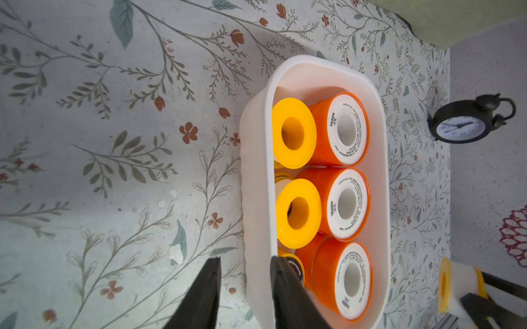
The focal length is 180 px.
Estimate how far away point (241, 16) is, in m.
0.183
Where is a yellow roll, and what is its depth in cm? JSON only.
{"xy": [293, 121], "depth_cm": 16.7}
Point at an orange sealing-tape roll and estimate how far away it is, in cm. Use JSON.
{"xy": [339, 113], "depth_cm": 18.4}
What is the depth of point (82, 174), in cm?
12.5
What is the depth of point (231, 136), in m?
0.178
